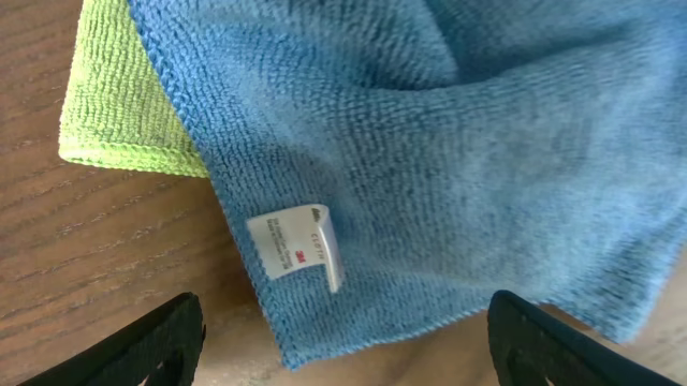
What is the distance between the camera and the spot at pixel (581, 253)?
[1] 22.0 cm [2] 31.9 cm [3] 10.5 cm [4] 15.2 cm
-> [3] 10.5 cm
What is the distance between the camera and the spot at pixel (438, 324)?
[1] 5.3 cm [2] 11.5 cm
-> [2] 11.5 cm
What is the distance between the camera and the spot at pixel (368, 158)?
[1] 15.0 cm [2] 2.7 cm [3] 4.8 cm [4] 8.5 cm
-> [4] 8.5 cm
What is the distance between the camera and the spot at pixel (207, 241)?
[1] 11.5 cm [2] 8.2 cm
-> [1] 11.5 cm
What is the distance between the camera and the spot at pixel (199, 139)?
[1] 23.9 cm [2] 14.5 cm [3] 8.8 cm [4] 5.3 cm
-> [3] 8.8 cm
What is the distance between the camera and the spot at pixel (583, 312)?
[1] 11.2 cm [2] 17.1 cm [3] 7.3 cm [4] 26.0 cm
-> [1] 11.2 cm
